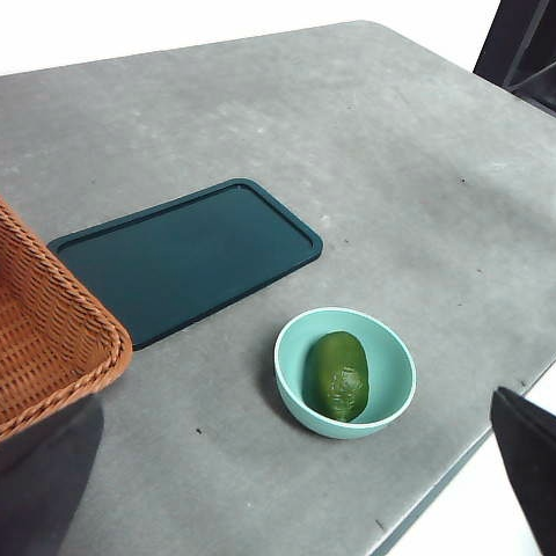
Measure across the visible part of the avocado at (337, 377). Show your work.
True span ≈ 5.7 cm
Edges: (305, 377), (367, 377)
Span in pixels = 367 - 305 = 62 px
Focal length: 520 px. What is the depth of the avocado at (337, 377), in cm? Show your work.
Distance from the camera = focal length * true span / span in pixels = 520 * 5.7 / 62 = 47.8 cm
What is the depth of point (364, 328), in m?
0.483
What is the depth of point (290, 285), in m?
0.570
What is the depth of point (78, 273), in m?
0.527
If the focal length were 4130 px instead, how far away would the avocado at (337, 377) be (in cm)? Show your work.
Distance from the camera = focal length * true span / span in pixels = 4130 * 5.7 / 62 = 379.7 cm
